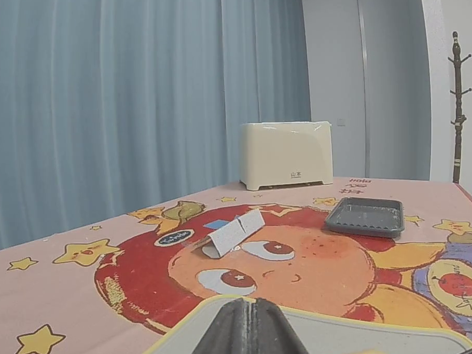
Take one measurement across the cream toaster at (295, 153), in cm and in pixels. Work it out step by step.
Actual size ≈ 23.4 cm
Edges: (240, 157), (331, 152)
Apparent size = √((331 - 240)² + (157 - 152)²) = 91 px
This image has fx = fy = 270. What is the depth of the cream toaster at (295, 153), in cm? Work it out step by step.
Distance = focal length · actual size / apparent size = 270 · 23.4 / 91 = 69.4 cm
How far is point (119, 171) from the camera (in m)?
1.00
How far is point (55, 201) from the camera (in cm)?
77.7
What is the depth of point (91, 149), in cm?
89.4
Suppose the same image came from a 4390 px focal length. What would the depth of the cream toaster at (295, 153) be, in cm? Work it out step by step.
Distance = focal length · actual size / apparent size = 4390 · 23.4 / 91 = 1128.9 cm
